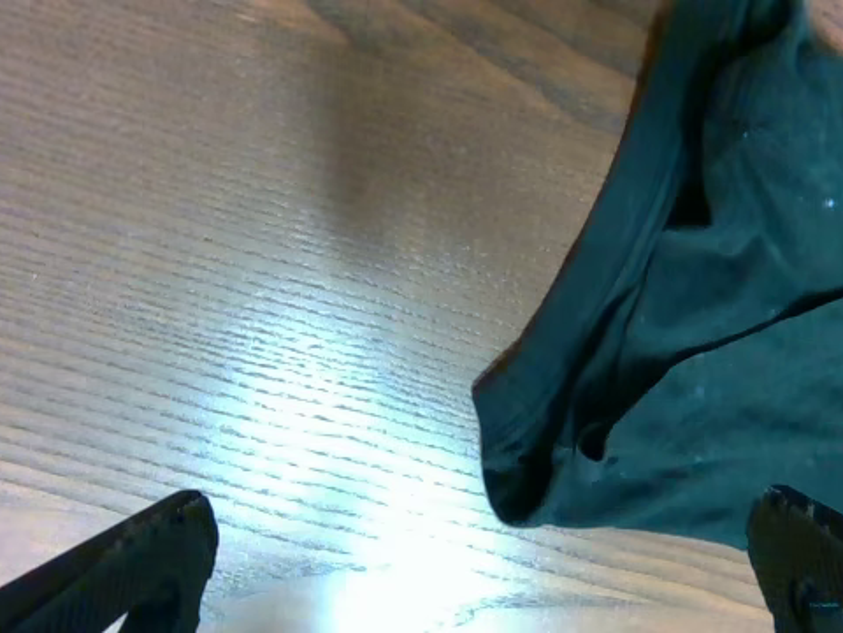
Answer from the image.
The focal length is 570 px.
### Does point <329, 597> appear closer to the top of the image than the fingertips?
no

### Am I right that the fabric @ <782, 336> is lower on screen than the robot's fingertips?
no

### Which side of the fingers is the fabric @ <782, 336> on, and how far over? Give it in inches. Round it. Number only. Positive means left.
-5

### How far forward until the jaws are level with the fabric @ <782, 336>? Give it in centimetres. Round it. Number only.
13

